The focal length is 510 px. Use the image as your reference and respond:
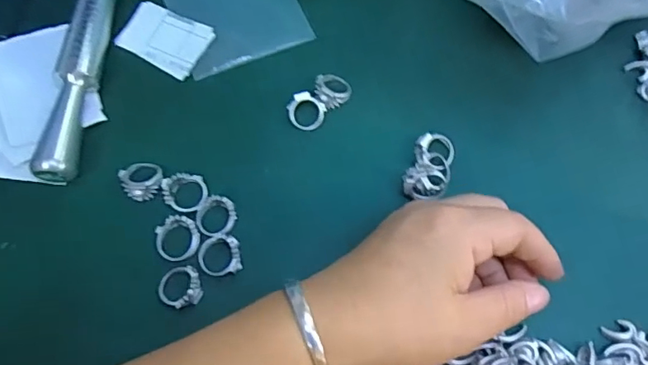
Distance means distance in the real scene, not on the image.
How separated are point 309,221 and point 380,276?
0.088 m

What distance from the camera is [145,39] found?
33.0cm

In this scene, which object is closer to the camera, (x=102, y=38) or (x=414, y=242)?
(x=414, y=242)

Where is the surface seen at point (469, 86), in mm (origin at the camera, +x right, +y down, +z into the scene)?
(95, -63, 324)

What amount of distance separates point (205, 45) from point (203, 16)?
0.024m

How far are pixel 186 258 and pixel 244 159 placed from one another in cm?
6.6

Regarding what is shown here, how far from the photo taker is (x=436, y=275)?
8.19 inches

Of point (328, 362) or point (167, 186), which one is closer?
point (328, 362)

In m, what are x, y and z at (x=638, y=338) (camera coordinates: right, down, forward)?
(0.165, 0.082, 0.255)

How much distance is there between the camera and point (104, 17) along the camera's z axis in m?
0.322

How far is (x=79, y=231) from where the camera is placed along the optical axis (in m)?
0.295

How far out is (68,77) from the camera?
0.301 metres

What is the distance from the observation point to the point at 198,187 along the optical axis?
11.56 inches

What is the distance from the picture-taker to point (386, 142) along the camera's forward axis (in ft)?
1.036

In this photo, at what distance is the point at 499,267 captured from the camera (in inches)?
10.24

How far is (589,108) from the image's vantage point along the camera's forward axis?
1.030 ft

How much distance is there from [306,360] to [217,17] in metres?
0.228

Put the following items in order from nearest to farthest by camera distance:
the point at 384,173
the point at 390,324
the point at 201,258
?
the point at 390,324, the point at 201,258, the point at 384,173

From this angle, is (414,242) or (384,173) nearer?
(414,242)

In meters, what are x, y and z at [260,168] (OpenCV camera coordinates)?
(-0.037, -0.009, 0.306)

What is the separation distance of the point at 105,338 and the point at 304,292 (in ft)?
0.472

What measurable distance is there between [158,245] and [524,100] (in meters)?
0.238

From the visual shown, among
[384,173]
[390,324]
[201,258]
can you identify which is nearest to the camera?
[390,324]
